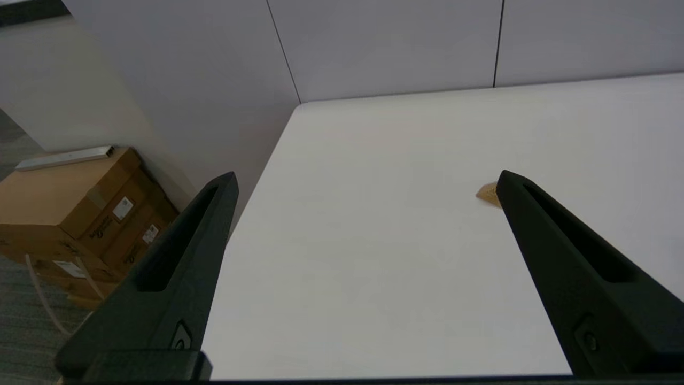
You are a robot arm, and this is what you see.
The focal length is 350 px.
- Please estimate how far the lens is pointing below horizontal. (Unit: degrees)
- Approx. 44 degrees.
